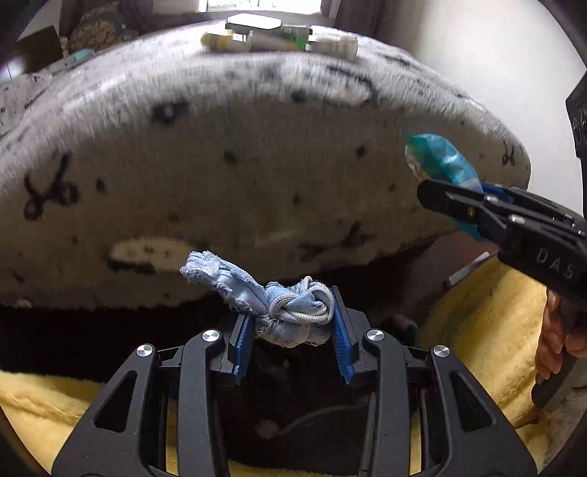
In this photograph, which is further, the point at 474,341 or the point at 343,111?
the point at 474,341

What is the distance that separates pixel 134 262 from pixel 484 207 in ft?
0.851

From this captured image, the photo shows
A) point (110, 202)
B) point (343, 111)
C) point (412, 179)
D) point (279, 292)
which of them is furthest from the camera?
point (412, 179)

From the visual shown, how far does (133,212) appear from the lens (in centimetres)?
13.7

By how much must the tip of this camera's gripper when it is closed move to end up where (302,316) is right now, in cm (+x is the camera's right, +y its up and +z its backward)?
(0.4, 0.0, 3.7)

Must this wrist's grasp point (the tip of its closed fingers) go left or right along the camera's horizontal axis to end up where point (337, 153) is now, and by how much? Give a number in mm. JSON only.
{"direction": "right", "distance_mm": 34}

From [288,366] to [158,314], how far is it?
33.1 cm

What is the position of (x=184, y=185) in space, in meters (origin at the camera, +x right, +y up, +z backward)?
(-0.076, 0.035, -0.141)

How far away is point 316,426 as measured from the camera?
0.257m

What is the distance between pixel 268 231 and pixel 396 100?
0.176m

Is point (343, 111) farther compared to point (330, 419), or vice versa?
point (330, 419)

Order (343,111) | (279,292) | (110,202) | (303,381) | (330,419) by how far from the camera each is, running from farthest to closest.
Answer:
1. (303,381)
2. (330,419)
3. (343,111)
4. (110,202)
5. (279,292)

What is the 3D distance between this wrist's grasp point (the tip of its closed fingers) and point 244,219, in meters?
0.079

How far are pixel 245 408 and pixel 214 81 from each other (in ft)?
1.778

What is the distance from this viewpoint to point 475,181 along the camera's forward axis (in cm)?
10.1

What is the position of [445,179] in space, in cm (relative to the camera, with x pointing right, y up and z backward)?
(9.5, 3.5, -11.4)

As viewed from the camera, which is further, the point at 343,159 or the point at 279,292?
the point at 343,159

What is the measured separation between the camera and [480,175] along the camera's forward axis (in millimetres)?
231

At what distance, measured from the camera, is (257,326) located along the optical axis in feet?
0.317

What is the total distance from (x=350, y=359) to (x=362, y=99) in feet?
0.615

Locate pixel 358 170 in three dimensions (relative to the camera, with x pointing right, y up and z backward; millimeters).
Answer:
(54, 54, -176)

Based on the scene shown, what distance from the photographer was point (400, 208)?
0.765ft

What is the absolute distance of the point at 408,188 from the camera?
21.1 cm

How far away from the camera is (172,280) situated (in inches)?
8.17

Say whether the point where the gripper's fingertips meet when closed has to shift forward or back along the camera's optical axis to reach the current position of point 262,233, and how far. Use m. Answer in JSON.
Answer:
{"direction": "forward", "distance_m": 0.069}

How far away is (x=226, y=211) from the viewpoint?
6.58 inches

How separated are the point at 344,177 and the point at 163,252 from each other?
6.61 inches
